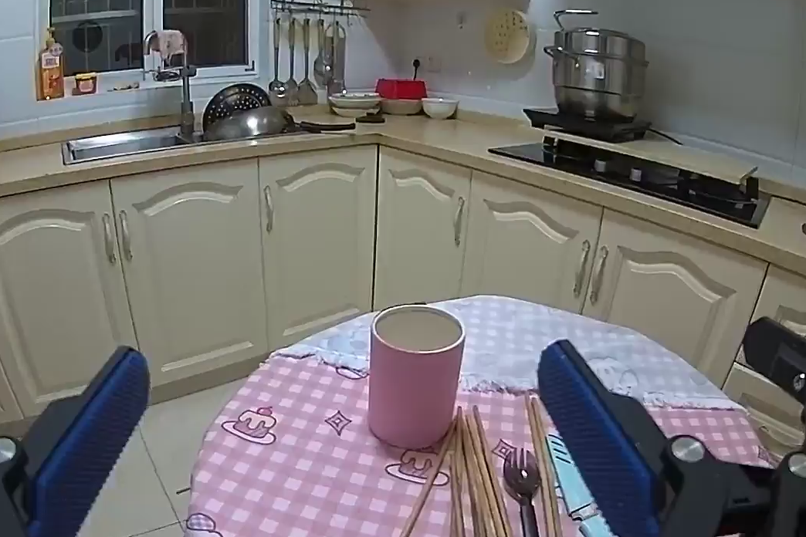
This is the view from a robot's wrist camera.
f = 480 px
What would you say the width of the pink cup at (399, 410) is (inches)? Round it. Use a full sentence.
The true width of the pink cup at (399, 410) is 3 in.
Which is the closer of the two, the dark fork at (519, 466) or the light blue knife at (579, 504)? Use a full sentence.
In the comparison between the dark fork at (519, 466) and the light blue knife at (579, 504), the closer to the camera is the light blue knife.
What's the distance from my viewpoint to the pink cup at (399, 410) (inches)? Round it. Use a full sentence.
Along the camera's viewing axis, the pink cup at (399, 410) is 15 in out.
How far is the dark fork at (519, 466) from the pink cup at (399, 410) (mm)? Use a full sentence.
Measured in 3D, the distance from the dark fork at (519, 466) to the pink cup at (399, 410) is 123 mm.
